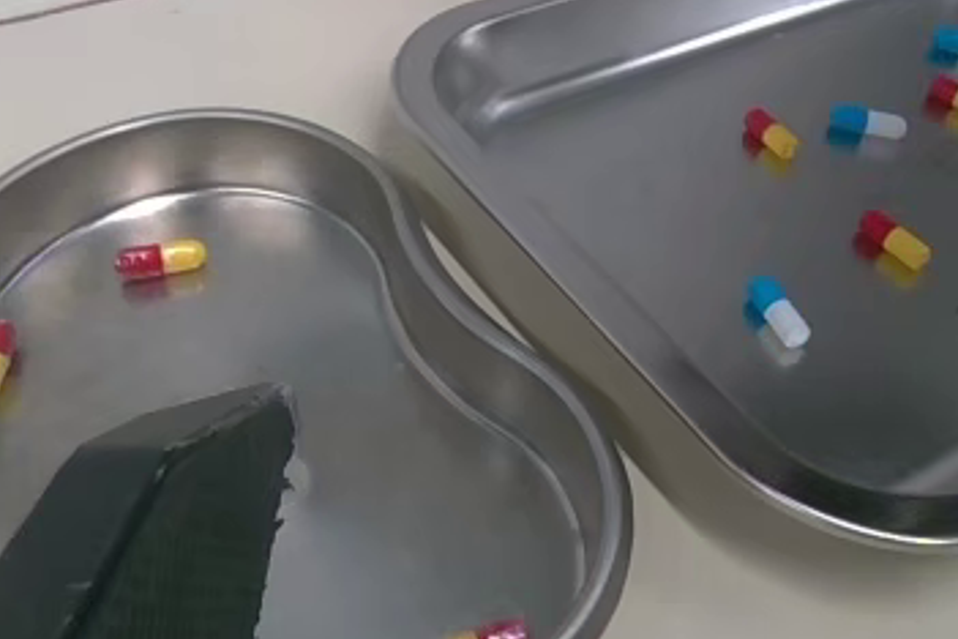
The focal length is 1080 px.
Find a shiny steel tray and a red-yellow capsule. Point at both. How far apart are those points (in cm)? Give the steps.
Shiny steel tray: at (588, 176), depth ≈ 30.0 cm
Red-yellow capsule: at (159, 258), depth ≈ 25.6 cm
Difference in the image plane ≈ 10.6 cm
Depth difference = 30.0 - 25.6 = 4.4 cm
Distance = √(difference in the image plane² + depth difference²) = √(10.6² + 4.4²) = 11.5 cm
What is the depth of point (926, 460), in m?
0.236
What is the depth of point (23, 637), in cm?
6.1
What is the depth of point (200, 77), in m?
0.312
